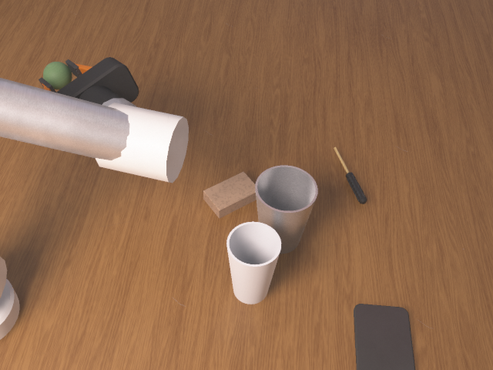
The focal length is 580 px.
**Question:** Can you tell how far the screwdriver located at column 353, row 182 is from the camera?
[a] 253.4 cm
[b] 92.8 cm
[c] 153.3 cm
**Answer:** [b] 92.8 cm

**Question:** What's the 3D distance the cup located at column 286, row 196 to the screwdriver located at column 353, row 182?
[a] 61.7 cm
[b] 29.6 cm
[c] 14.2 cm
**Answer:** [c] 14.2 cm

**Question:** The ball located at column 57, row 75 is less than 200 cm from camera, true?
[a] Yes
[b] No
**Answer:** [a] Yes

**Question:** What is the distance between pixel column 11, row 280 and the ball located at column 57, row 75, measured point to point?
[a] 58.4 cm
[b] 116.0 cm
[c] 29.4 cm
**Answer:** [c] 29.4 cm

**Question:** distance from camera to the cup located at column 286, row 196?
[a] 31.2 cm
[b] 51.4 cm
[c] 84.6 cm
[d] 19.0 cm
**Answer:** [c] 84.6 cm

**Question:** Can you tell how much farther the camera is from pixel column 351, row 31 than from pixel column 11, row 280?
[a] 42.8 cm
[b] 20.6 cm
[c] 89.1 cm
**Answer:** [a] 42.8 cm

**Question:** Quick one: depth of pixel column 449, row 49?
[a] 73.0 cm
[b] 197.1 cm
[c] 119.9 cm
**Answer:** [c] 119.9 cm

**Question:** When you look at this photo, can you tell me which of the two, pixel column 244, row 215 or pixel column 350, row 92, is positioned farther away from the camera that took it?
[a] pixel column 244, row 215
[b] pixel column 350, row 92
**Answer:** [b] pixel column 350, row 92

